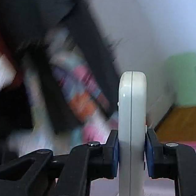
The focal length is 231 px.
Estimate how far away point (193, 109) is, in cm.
239.1
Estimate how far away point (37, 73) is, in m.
1.028
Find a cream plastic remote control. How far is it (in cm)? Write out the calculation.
Pixel: (131, 116)
Opposite edges: (118, 135), (145, 135)
Size in the image = 145 - 118 = 27 px
Physical size: about 1.4 cm
Distance from the camera = focal length * physical size / size in the image = 231 * 1.4 / 27 = 12.0 cm
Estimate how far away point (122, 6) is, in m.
2.124
